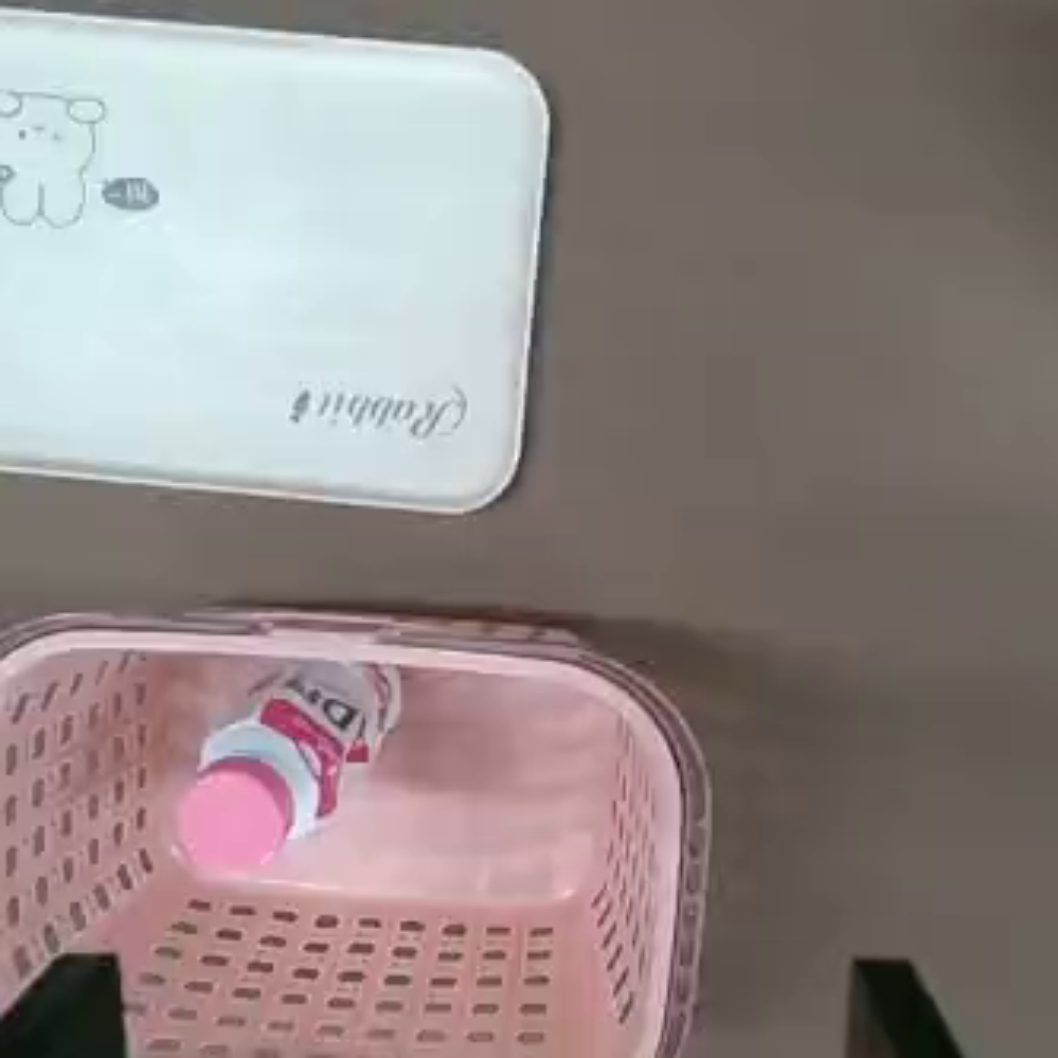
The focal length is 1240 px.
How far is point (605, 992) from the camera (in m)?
0.551
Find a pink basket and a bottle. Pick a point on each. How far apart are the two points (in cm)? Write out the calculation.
Pink basket: pixel (471, 954), depth ≈ 61.7 cm
Bottle: pixel (316, 719), depth ≈ 50.1 cm
Gap in the image plane ≈ 14.2 cm
Depth gap = 61.7 − 50.1 = 11.6 cm
Straight-line distance = √(gap in the image plane² + depth gap²) = √(14.2² + 11.6²) = 18.3 cm
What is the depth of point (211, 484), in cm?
62.4
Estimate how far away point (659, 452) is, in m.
0.616
